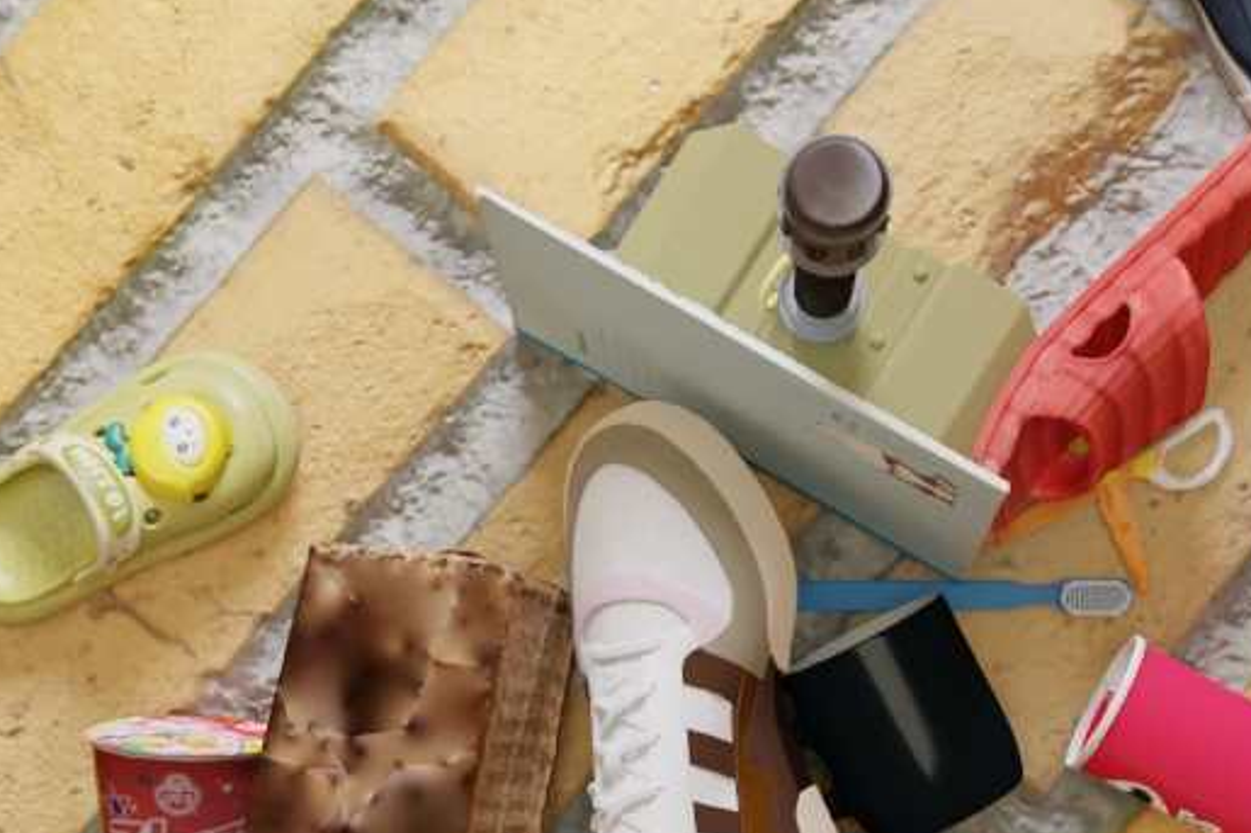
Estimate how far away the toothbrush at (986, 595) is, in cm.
106.9
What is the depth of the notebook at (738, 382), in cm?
99.3
